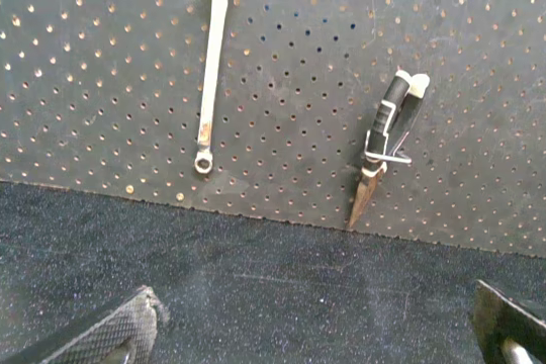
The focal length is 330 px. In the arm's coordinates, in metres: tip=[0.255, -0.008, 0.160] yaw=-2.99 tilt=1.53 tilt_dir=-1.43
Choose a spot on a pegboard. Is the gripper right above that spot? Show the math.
Pegboard: pixel (516, 183)
Spot straight below the gripper: below the image
Gap right in the image ≈ 0.233 m
Gap up in the image ≈ 0.261 m
Image right, in the arm's axes = (cos(yaw), sin(yaw)) = (cos(-2.99), sin(-2.99)) = (-0.989, -0.151)
Image up, in the arm's axes = (-sin(yaw), cos(yaw)) = (0.151, -0.989)
Move = gap right * image right + gap up * image up = 0.233 * (-0.989, -0.151) + 0.261 * (0.151, -0.989) = (-0.191, -0.293) m
New position = tip + move = (0.255, -0.008) + (-0.191, -0.293) = (0.064, -0.301) m
Length of the move = sqrt((-0.191)^2 + (-0.293)^2) = 0.350 m
Lined up (within 0.02 m)? 0.350 >= 0.02, so no
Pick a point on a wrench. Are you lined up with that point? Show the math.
Wrench: pixel (203, 165)
Spot straight below the gripper: below the image
Gap right in the image ≈ -0.103 m
Gap up in the image ≈ 0.238 m
Image right, in the arm's axes = (cos(yaw), sin(yaw)) = (cos(-2.99), sin(-2.99)) = (-0.989, -0.151)
Image up, in the arm's axes = (-sin(yaw), cos(yaw)) = (0.151, -0.989)
Move = gap right * image right + gap up * image up = -0.103 * (-0.989, -0.151) + 0.238 * (0.151, -0.989) = (0.138, -0.220) m
New position = tip + move = (0.255, -0.008) + (0.138, -0.220) = (0.393, -0.228) m
Length of the move = sqrt(0.138^2 + (-0.220)^2) = 0.260 m
Lined up (within 0.02 m)? 0.260 >= 0.02, so no
